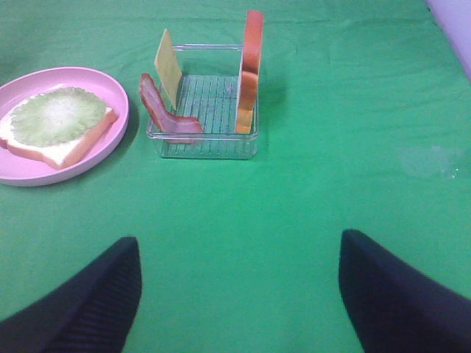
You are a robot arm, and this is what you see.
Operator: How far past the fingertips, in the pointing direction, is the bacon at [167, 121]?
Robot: About 14.9 inches
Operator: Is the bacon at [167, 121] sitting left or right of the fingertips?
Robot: Left
